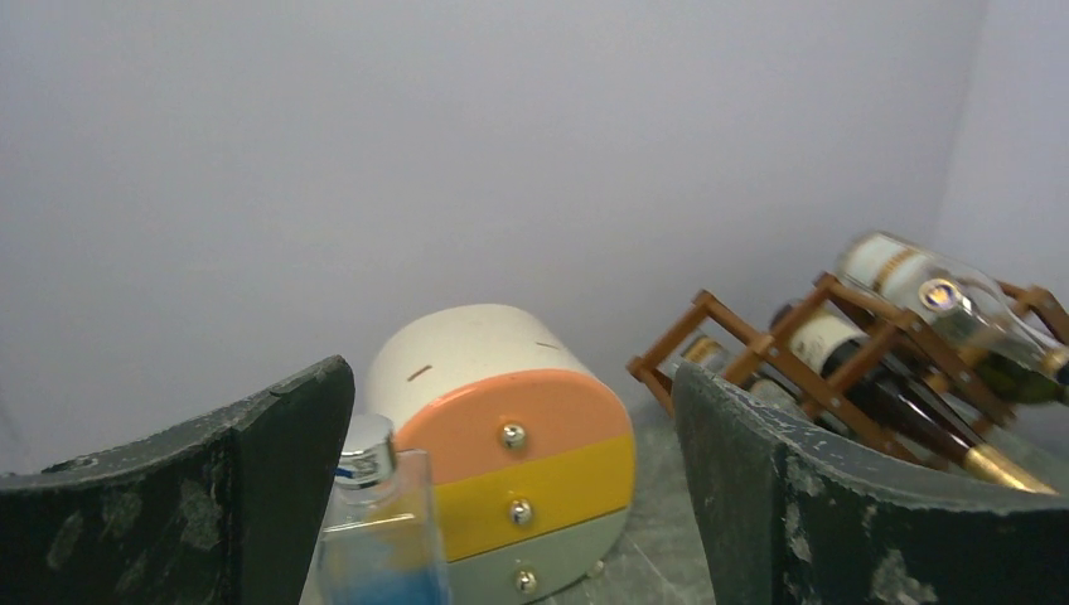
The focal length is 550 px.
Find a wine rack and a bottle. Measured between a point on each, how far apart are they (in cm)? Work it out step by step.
Wine rack: pixel (900, 333), depth ≈ 52.2 cm
Bottle: pixel (922, 280), depth ≈ 54.8 cm
Offset in the image plane ≈ 6.6 cm
Depth offset = 54.8 - 52.2 = 2.6 cm
Distance = √(offset in the image plane² + depth offset²) = √(6.6² + 2.6²) = 7.1 cm
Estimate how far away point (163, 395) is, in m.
0.587
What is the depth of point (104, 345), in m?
0.555
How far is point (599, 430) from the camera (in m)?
0.462
